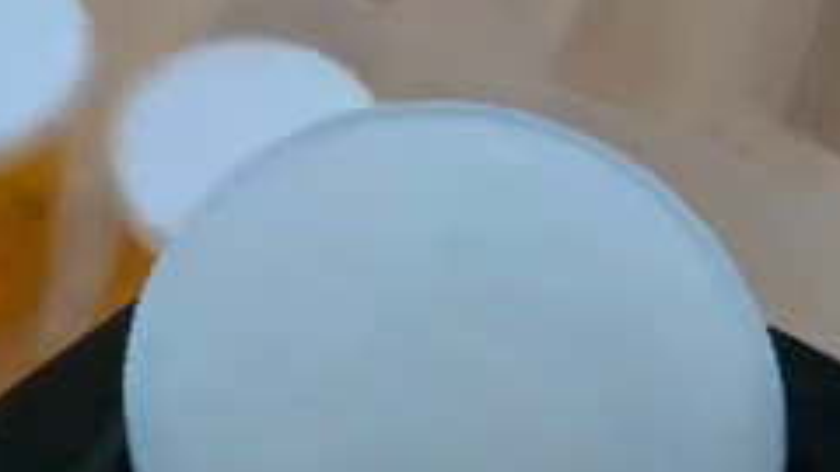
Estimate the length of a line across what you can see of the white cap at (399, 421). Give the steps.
True size ≈ 4.4 cm
Endpoints: (127, 421), (782, 421)
Apparent size = 782 - 127 = 655 px
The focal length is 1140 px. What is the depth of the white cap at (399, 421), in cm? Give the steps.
Depth = focal length * true size / apparent size = 1140 * 4.4 / 655 = 7.7 cm
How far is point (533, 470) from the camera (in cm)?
7.6
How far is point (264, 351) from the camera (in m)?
0.080
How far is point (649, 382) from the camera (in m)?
0.079
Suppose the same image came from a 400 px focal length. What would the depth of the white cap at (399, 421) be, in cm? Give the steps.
Depth = focal length * true size / apparent size = 400 * 4.4 / 655 = 2.7 cm
